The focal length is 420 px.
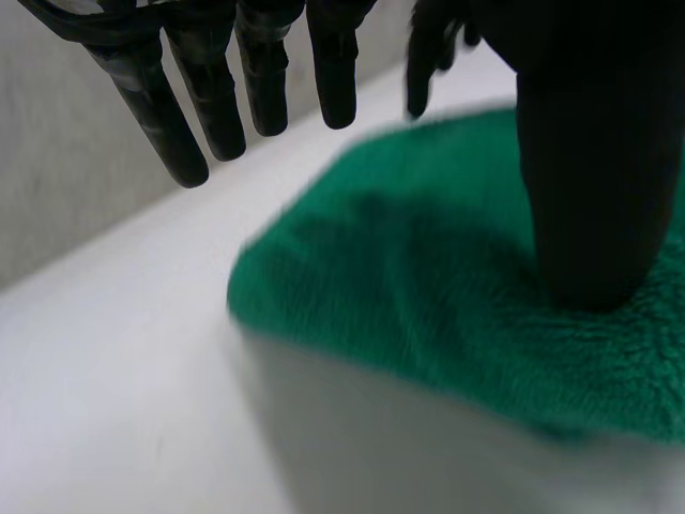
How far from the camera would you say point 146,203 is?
25.07 inches

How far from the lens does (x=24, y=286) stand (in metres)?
0.545

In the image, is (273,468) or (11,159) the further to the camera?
(11,159)

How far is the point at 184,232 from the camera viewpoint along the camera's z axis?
1.715ft

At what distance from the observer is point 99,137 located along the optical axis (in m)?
0.585

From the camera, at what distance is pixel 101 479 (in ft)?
0.983

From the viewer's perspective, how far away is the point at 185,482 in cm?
28.6

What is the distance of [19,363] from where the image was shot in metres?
0.410

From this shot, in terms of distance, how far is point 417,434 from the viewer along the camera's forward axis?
277mm

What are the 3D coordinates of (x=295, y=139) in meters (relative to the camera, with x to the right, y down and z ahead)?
(-0.074, -0.188, 0.652)

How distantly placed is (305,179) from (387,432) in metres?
0.354

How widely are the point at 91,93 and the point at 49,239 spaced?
0.696 ft

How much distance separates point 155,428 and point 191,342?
0.082 meters

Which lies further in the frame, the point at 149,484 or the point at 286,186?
the point at 286,186

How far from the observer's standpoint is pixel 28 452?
1.081 feet

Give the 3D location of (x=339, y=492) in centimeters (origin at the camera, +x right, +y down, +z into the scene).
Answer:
(-0.2, 14.5, 26.2)

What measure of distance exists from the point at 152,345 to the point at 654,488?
0.386 m

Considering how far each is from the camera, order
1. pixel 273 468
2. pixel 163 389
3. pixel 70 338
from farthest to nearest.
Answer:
1. pixel 70 338
2. pixel 163 389
3. pixel 273 468

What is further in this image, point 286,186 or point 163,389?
point 286,186

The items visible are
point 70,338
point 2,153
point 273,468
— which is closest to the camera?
point 273,468

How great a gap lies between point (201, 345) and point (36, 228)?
0.383m

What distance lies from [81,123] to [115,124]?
0.133ft

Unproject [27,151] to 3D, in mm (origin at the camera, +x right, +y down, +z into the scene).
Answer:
(-419, -144, 551)
